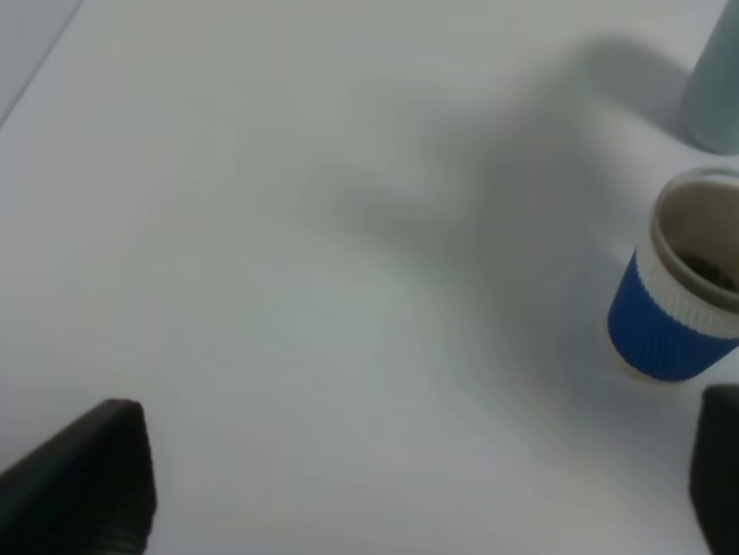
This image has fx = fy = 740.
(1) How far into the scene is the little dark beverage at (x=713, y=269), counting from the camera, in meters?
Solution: 0.394 m
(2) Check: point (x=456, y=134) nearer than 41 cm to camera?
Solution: nope
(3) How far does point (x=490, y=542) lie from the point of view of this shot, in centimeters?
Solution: 38.3 cm
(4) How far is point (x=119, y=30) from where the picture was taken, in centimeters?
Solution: 61.3 cm
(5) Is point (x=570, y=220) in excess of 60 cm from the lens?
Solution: nope
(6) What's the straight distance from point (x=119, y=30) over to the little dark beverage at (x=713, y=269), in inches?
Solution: 19.1 in
